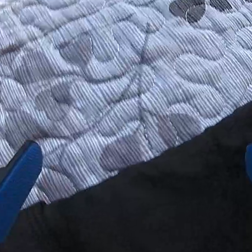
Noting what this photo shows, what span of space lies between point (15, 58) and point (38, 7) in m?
0.036

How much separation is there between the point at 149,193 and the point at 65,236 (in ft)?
0.145

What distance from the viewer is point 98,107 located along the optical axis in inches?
4.80

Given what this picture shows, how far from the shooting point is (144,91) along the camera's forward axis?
12.1 cm

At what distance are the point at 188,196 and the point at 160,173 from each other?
0.054 feet

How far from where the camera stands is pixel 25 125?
4.83 inches

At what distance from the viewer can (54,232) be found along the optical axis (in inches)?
4.21

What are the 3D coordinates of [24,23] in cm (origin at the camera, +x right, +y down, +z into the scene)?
(-6.3, -5.9, 13.3)

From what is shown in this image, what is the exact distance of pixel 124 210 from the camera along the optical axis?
0.108m

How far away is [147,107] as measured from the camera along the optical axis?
120 mm

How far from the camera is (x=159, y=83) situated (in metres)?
0.122

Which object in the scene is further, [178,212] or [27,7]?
[27,7]

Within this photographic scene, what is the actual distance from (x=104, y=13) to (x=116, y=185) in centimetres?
9.2

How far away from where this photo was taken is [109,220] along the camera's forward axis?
107mm

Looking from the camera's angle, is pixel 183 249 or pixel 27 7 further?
pixel 27 7

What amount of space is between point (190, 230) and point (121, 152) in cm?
5.0

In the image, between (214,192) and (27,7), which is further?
(27,7)

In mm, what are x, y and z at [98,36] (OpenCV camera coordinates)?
(-15, -48, 128)

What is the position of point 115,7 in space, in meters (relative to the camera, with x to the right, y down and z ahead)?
(-0.007, -0.067, 0.130)

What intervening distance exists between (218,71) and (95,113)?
0.067 metres

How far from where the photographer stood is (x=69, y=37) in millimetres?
129
